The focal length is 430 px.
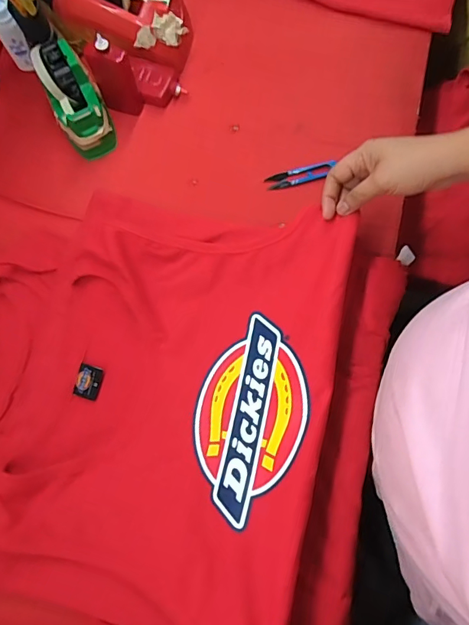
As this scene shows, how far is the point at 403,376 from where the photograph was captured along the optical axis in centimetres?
38.1

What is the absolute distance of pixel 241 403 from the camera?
516 mm

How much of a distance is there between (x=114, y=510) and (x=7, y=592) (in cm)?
15.0

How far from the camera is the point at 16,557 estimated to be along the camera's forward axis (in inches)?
19.15

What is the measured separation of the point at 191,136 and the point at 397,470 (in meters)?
0.523

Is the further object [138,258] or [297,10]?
[297,10]

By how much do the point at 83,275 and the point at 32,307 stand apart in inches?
3.63

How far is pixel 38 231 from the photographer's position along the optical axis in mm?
602

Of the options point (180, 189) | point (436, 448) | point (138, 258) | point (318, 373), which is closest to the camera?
point (436, 448)

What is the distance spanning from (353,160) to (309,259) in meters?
0.120

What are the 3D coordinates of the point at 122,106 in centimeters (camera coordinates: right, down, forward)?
(-16.7, -30.9, 65.0)

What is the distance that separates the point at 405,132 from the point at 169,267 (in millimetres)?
397

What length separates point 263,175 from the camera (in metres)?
0.626

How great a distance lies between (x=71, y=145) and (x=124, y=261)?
0.226 m

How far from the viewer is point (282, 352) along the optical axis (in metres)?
0.513

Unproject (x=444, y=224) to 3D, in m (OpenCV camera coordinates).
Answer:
(0.348, -0.145, 0.719)

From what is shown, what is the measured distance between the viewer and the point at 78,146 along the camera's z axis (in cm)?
62.2

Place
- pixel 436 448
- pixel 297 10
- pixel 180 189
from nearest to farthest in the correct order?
pixel 436 448, pixel 180 189, pixel 297 10

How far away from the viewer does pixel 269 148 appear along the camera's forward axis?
0.633 m

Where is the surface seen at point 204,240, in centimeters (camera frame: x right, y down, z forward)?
(-4.0, -9.4, 56.9)

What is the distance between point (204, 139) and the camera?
25.26 inches

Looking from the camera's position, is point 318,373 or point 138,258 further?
point 138,258

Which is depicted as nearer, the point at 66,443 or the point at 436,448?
the point at 436,448
